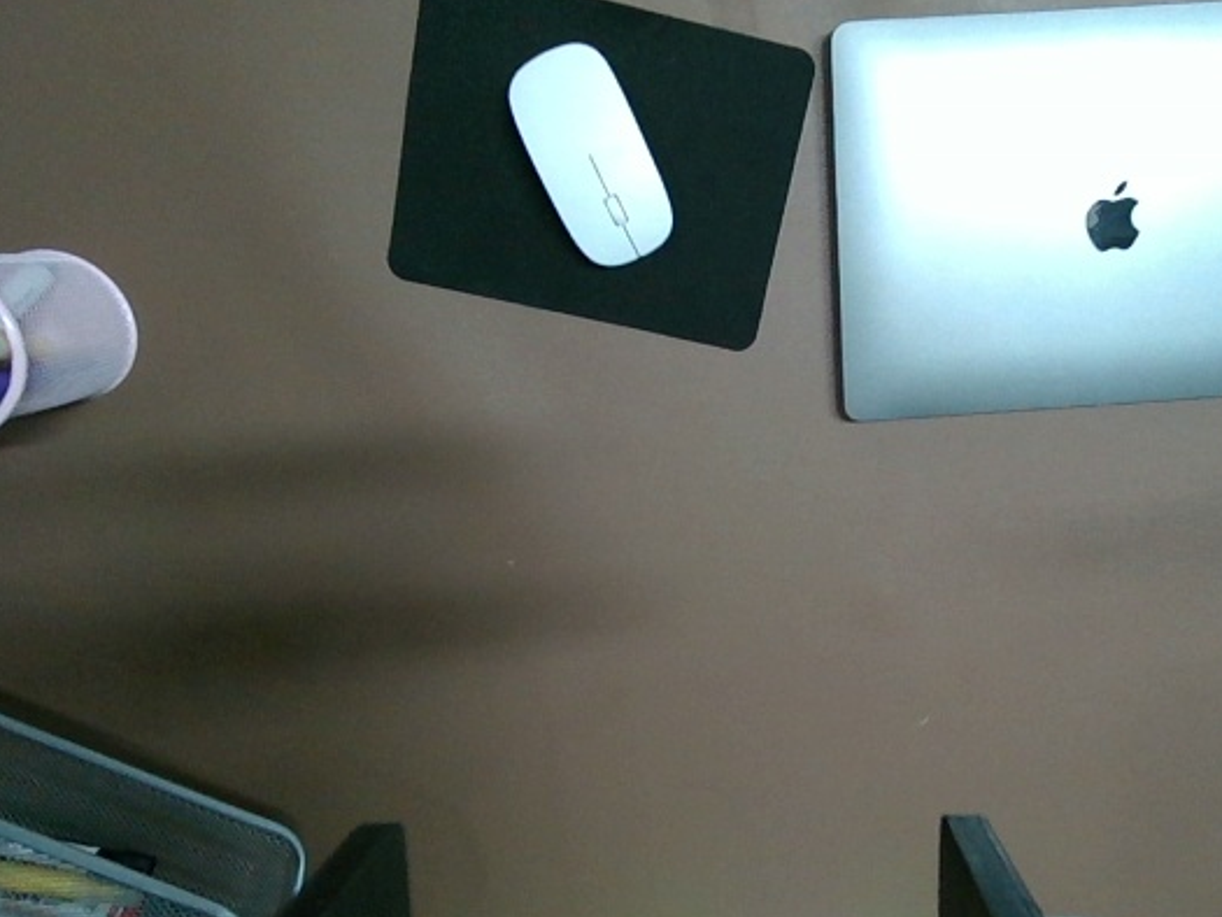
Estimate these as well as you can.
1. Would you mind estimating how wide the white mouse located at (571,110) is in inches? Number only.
2.2
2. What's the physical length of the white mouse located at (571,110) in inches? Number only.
4.4
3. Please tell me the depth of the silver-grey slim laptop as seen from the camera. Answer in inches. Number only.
19.4
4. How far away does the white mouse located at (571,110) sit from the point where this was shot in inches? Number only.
17.9
